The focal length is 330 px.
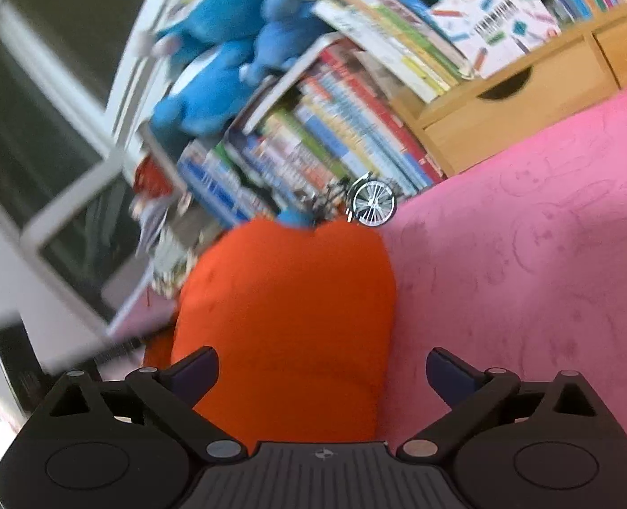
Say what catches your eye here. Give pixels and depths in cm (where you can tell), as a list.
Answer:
- small bicycle model (372, 201): 45.8 cm
- jacket (285, 313)

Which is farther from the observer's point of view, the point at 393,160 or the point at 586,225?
the point at 393,160

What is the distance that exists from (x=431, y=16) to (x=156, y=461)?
1.247 feet

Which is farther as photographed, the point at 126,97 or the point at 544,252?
the point at 126,97

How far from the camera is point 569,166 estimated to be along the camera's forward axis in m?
0.220

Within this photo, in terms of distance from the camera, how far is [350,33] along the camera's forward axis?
366 millimetres

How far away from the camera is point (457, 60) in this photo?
0.333 meters

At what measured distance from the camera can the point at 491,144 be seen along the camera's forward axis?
1.047 feet

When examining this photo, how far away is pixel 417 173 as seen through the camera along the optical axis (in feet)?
1.412

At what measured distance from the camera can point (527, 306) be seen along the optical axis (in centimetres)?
17.5

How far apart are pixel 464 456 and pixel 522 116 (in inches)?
13.89

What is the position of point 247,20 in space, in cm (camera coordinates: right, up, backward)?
(-9.1, 31.8, -36.9)

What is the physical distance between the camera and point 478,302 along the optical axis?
0.212 metres

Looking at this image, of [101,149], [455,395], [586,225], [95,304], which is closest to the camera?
[455,395]

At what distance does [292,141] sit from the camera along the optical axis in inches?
18.57

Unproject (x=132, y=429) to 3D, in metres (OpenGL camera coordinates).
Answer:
(-0.038, -0.036, -0.055)

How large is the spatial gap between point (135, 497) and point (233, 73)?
506 millimetres

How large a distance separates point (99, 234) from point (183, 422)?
0.910 meters
